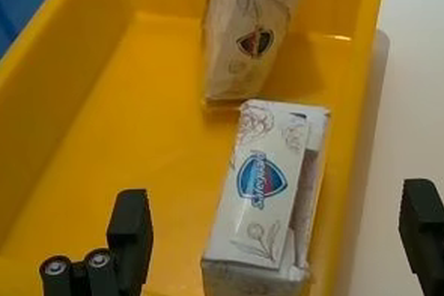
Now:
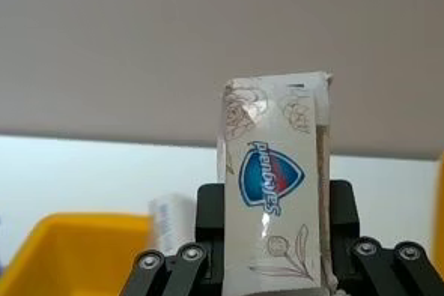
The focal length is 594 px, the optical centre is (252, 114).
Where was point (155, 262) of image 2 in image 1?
on the gripper
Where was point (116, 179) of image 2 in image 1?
out of view
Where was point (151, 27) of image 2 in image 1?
out of view
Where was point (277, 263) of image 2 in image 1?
moved
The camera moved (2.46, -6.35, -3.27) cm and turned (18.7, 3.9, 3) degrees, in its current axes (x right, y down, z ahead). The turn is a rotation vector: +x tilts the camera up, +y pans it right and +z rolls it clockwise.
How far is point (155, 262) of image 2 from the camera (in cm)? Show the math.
Same point in image 1: it moves with the camera, so can't triangulate
Depth ≈ 15.1 cm
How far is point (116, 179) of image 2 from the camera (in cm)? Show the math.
Same point in image 1: out of view, so can't triangulate
Depth ≈ 56.6 cm
